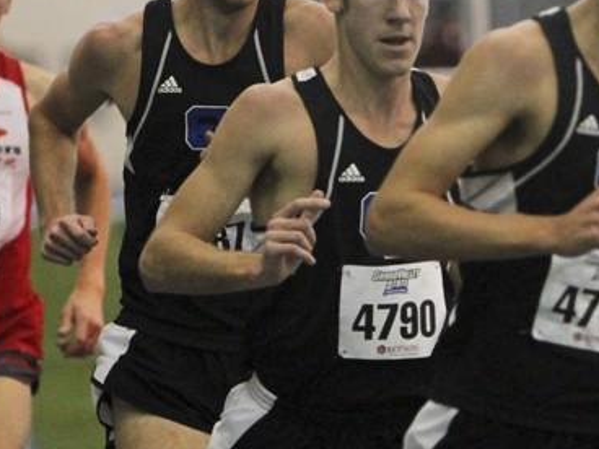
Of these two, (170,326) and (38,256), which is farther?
(38,256)

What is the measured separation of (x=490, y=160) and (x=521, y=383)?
0.39m

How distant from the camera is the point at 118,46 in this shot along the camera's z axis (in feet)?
37.0

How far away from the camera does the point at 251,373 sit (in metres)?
9.84

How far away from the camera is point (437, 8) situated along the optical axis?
3706 cm

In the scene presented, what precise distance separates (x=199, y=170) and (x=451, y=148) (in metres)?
1.63

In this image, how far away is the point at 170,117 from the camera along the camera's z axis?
10999 millimetres

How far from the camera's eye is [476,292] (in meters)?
8.12

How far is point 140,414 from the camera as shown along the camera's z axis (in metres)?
10.7

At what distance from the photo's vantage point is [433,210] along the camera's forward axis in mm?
7751

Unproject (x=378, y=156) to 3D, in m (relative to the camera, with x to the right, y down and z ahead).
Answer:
(0.16, -0.13, 9.14)

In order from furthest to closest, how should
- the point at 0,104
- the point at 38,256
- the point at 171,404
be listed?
the point at 38,256, the point at 0,104, the point at 171,404

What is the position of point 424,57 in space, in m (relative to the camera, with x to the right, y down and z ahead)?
(0.99, -1.33, 36.79)

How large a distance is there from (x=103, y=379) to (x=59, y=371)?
47.9 ft

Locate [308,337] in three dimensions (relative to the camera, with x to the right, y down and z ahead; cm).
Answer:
(2, 23, 923)

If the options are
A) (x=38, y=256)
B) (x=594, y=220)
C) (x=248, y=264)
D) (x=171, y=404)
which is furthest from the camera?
(x=38, y=256)

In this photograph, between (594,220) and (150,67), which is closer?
(594,220)

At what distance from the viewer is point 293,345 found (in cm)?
929

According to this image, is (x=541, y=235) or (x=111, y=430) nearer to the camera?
(x=541, y=235)

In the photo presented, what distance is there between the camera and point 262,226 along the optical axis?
944cm

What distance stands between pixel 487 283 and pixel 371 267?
106 centimetres

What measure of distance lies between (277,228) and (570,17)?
0.71m

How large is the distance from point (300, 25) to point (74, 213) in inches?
28.3
